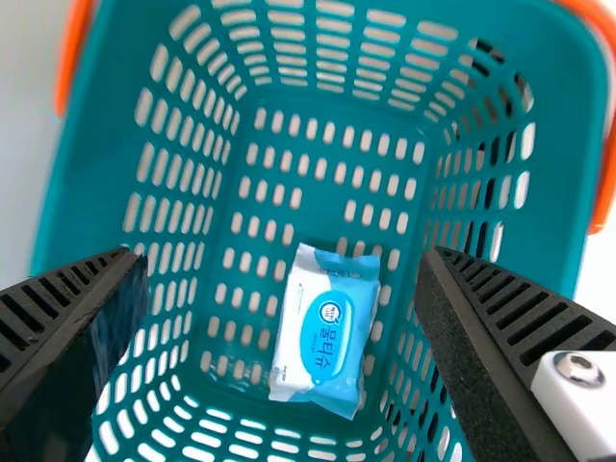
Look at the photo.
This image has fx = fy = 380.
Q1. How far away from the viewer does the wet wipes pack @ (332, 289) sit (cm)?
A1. 33.1 centimetres.

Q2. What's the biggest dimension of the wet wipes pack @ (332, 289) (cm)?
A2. 13.8 centimetres.

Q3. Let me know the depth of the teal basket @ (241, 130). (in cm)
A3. 37.4 centimetres.

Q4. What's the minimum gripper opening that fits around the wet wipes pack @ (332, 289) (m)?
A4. 0.077 metres.

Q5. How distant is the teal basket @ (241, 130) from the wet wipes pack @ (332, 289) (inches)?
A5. 7.1 inches.

